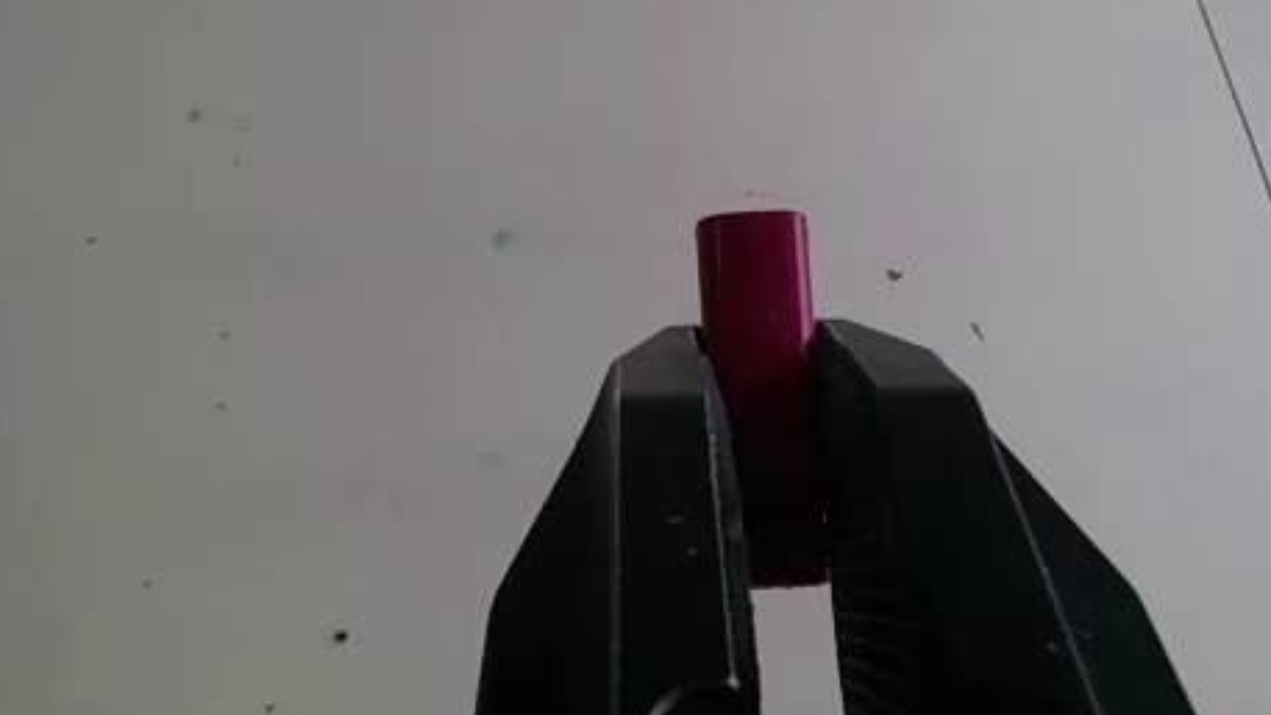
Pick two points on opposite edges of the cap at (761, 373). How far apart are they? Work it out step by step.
Actual size: about 3.2 cm
Opposite edges: (752, 214), (775, 586)
Apparent size = sqrt((775 - 752)^2 + (586 - 214)^2) = 373 px
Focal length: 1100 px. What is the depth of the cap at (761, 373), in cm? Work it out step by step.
Distance = focal length * actual size / apparent size = 1100 * 3.2 / 373 = 9.4 cm
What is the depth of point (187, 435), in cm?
17.0
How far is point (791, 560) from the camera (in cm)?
8.8
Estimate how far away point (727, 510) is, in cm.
6.9
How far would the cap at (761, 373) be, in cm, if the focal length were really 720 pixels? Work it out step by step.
Distance = focal length * actual size / apparent size = 720 * 3.2 / 373 = 6.2 cm
